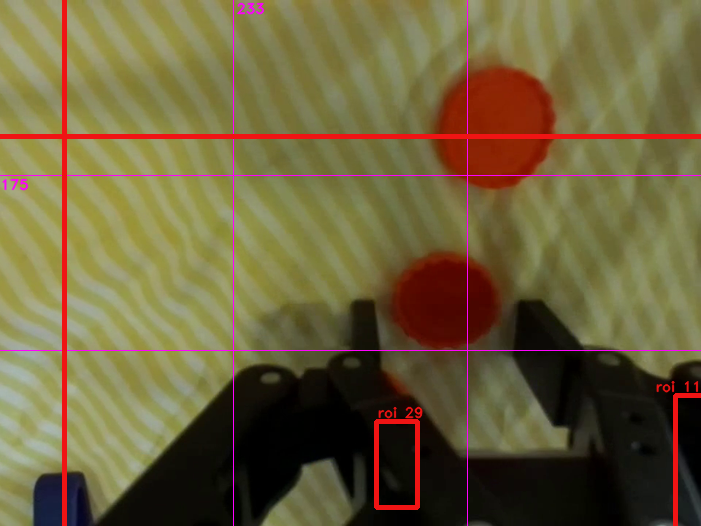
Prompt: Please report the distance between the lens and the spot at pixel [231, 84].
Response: Estimated at 13.6 cm.

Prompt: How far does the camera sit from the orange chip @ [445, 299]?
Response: About 15.1 cm from the camera.

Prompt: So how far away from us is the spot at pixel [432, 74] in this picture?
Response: 13.6 cm or so.

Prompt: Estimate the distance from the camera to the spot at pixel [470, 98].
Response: About 13.6 cm.

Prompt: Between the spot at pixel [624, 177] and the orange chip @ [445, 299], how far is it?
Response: About 5.8 cm.

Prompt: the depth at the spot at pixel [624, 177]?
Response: About 14.3 cm from the camera.

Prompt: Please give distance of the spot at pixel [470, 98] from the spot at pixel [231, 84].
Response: I'd say 6.1 cm.

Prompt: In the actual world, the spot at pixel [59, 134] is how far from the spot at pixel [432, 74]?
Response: Close to 9.7 cm.

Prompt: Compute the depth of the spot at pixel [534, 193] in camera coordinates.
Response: About 14.5 cm.

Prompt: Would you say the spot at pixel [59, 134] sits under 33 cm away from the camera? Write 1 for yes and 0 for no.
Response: 1

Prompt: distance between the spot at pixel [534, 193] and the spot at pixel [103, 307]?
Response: Close to 12.5 cm.

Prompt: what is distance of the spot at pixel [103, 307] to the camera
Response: About 15.4 cm.

